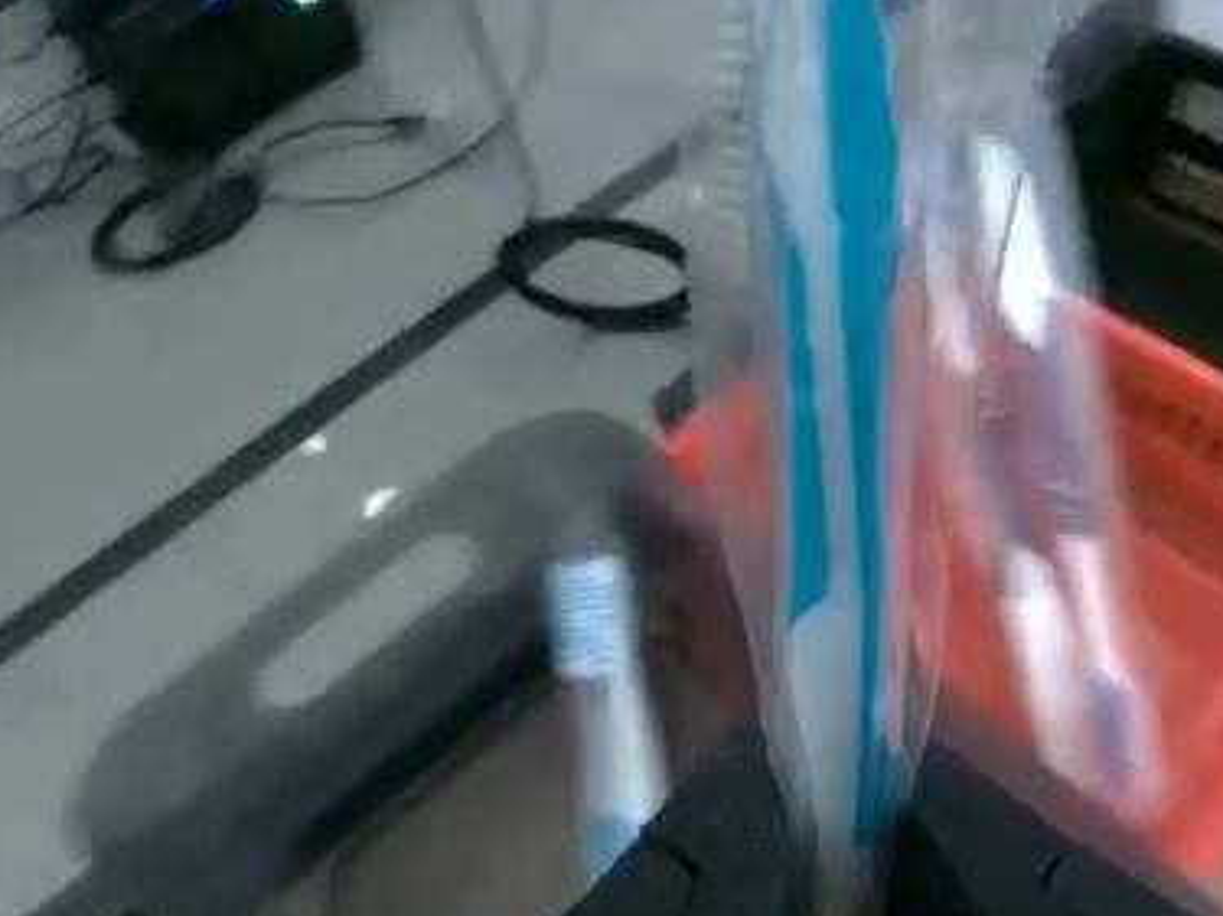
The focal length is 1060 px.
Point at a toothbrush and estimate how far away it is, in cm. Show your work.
Position in the image: (591, 601)
Opposite edges: (574, 718), (652, 707)
Span in the image = sqrt((652 - 574)^2 + (718 - 707)^2) = 79 px
Actual span: about 1.7 cm
Depth = focal length * actual span / span in the image = 1060 * 1.7 / 79 = 22.8 cm
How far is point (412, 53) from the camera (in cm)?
212.3
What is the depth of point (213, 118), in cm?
204.9
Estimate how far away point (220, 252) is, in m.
1.869
